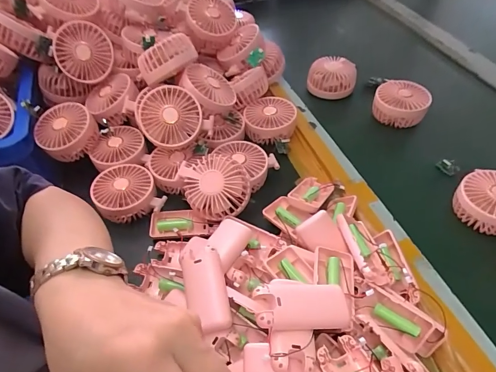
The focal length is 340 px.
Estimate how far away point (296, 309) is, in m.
0.328
